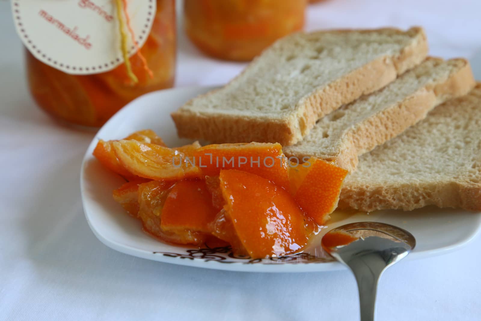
Q: Depth estimate for the orange marmalade piece at (263, 215), please. Round it.
A: 0.22 m.
Q: What's the camera depth reading for the toasted bread slice at (300, 85)? Round it.
A: 0.30 m.
Q: Answer this for the image: pixel (165, 132) closer to the camera than pixel (477, 177)? Reply YES or NO.
A: NO.
